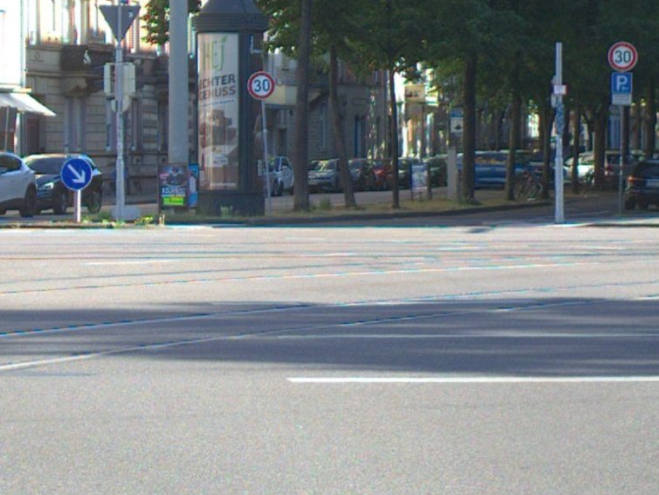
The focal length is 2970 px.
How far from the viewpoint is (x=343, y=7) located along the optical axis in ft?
241

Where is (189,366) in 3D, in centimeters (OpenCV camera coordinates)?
(-84, 71, 1773)

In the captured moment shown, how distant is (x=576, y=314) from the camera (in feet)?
74.8

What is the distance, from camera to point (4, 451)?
13238 millimetres

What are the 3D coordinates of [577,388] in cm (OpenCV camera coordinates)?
(140, 78, 1684)

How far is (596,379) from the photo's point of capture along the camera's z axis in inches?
686

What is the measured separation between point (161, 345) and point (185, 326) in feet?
5.67

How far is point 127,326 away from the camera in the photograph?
69.3 ft

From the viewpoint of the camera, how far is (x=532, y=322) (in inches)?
864

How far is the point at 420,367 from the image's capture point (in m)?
18.0

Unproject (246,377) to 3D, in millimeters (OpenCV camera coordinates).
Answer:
(-478, 745, 17208)

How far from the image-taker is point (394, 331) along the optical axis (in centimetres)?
2072

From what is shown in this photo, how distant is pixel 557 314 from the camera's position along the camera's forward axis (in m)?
22.7
